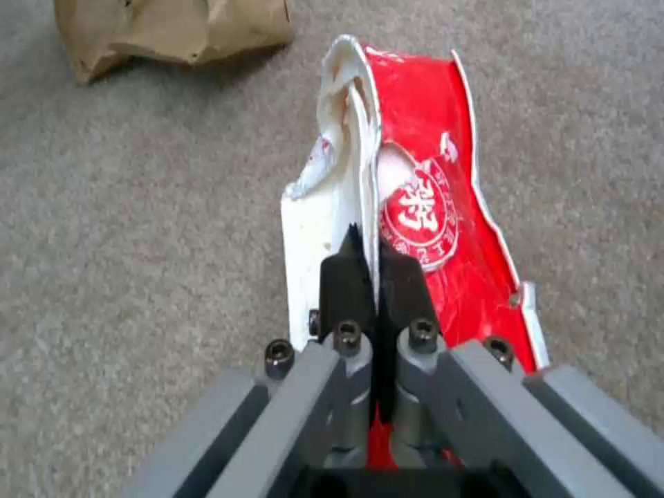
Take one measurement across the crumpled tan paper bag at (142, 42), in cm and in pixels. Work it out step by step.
Physical span ≈ 15.3 cm
Edges: (62, 42), (290, 42)
Span in pixels = 290 - 62 = 228 px
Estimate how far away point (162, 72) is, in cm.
23.5
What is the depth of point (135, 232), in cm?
17.7
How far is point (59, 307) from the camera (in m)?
0.161
